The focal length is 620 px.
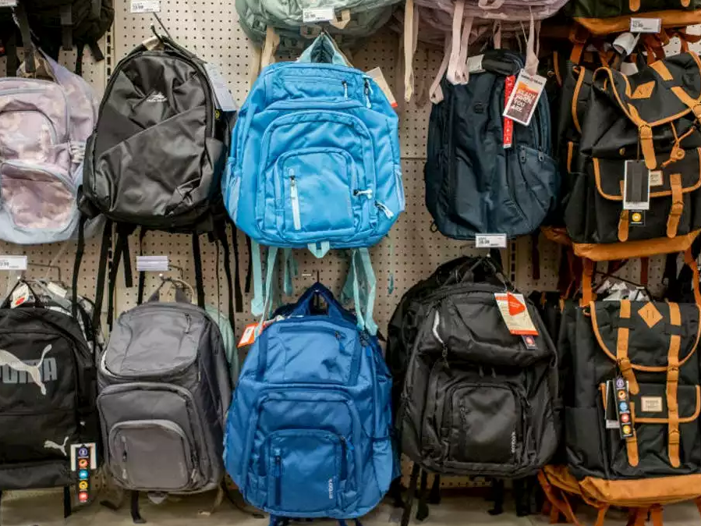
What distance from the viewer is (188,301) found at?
7.13ft

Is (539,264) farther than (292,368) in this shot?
Yes

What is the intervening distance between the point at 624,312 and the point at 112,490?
1.83m

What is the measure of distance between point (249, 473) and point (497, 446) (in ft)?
2.35

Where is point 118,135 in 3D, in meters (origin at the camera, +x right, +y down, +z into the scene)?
(-0.68, -0.38, 1.83)

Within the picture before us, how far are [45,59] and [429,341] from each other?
149 centimetres

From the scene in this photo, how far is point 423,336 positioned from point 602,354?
0.56 meters

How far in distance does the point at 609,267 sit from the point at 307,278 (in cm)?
106

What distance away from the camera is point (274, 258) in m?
1.92

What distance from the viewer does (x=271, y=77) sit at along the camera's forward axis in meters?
1.78

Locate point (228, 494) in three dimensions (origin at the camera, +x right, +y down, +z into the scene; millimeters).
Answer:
(-417, 787, 2110)

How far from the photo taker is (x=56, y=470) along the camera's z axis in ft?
6.13

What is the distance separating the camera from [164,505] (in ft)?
6.98

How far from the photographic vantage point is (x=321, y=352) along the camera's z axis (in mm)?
1801

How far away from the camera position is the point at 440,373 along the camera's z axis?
1834 mm

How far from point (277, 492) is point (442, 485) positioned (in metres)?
0.77

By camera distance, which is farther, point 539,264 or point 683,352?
point 539,264

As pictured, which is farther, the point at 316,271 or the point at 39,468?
the point at 316,271

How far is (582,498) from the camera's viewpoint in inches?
80.6

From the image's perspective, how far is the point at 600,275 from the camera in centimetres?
220

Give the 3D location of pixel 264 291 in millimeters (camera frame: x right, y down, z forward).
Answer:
(-289, 96, 2085)
